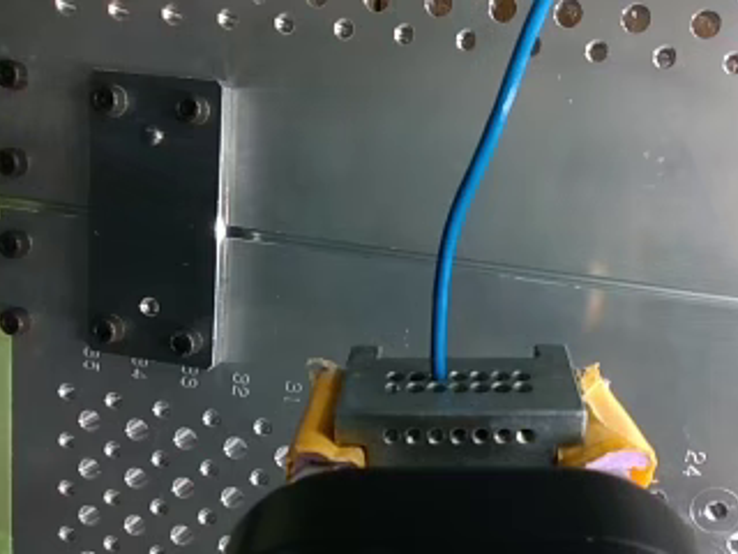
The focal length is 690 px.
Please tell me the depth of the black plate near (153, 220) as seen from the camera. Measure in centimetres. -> 24.3 centimetres
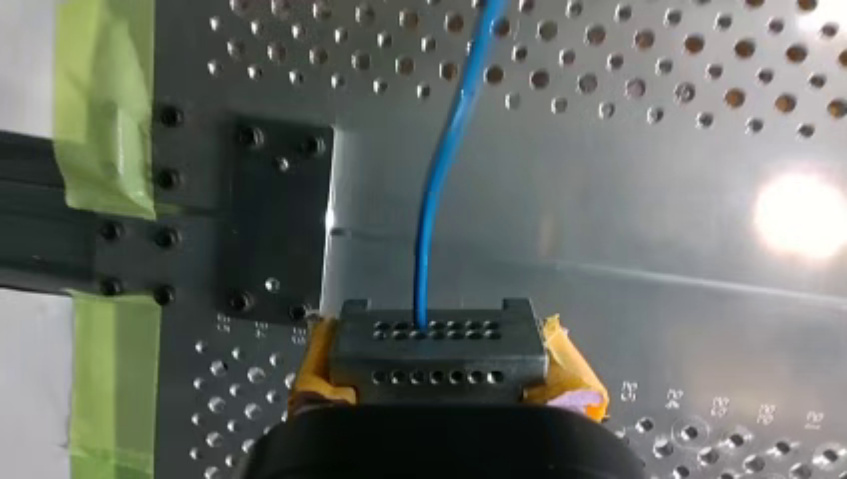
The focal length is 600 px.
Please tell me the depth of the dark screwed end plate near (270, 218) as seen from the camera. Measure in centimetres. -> 28.8 centimetres
